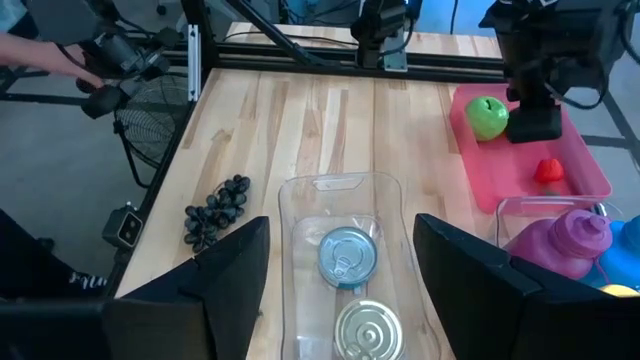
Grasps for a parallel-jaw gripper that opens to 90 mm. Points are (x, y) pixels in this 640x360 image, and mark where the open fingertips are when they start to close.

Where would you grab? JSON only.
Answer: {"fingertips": [[530, 157], [555, 196]]}

